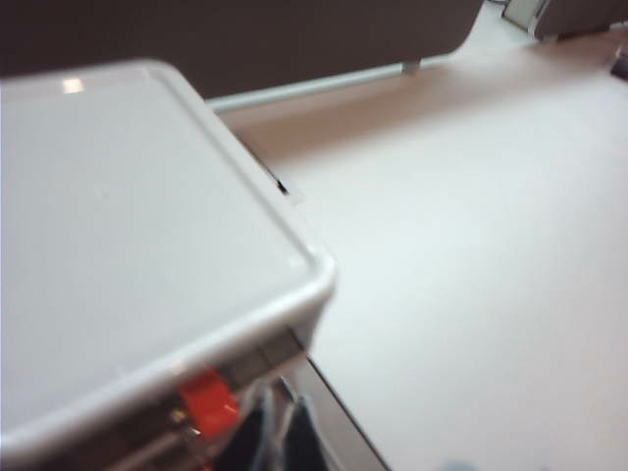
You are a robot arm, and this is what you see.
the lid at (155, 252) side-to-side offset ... left: 5.3 cm
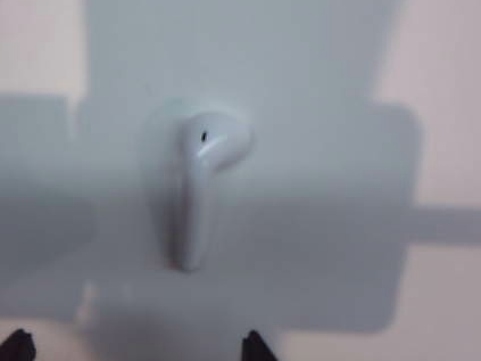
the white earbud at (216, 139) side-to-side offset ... right: 1.5 cm
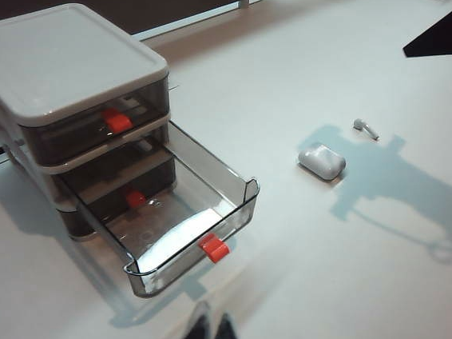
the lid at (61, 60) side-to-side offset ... left: 15.4 cm
